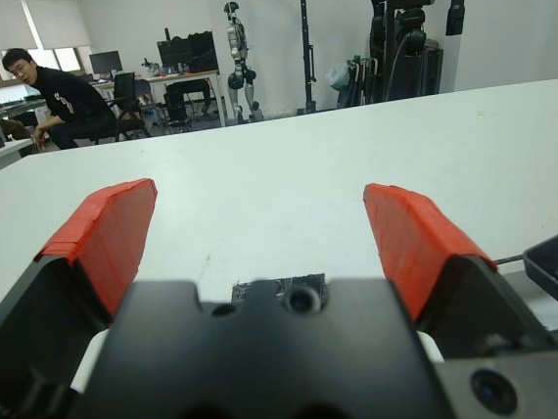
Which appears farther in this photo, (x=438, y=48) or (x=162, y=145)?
(x=438, y=48)

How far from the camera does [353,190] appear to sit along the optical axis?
320 millimetres

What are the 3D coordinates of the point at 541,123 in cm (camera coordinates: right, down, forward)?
(38.0, -12.4, 44.3)

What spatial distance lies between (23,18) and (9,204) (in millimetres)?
4395

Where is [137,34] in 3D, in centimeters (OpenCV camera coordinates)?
(-188.8, -233.3, 385.0)

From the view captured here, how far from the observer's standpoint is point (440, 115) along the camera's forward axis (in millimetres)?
540

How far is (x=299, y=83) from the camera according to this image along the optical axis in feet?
11.653

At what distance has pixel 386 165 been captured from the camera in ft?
1.212

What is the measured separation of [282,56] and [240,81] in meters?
0.719

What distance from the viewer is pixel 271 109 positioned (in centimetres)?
369.0

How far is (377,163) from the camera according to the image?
380 mm

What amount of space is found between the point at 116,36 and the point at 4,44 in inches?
51.35

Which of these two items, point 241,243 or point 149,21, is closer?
point 241,243

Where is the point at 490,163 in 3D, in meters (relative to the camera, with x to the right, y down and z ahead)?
(0.236, -0.051, 0.342)

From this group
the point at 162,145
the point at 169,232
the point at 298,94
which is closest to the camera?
the point at 169,232

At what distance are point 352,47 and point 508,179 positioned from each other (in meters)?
3.458

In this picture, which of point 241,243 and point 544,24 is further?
point 544,24

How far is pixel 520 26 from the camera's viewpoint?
2.011 meters

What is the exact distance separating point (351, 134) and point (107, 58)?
15.023 feet

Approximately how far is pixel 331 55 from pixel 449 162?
11.139 feet

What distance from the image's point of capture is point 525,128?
42.9 centimetres

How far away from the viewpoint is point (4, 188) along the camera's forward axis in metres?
0.463

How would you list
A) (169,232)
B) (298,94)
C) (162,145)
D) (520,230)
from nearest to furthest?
(520,230) → (169,232) → (162,145) → (298,94)
